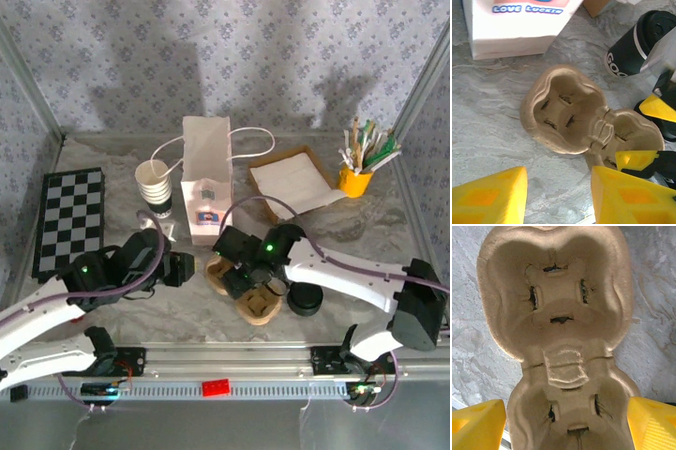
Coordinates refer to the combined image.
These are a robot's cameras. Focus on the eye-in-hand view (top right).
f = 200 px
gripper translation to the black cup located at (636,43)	Right: 114 mm; up: 27 mm; forward: 230 mm.
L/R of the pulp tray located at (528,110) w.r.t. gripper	Left.
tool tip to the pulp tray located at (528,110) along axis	137 mm.
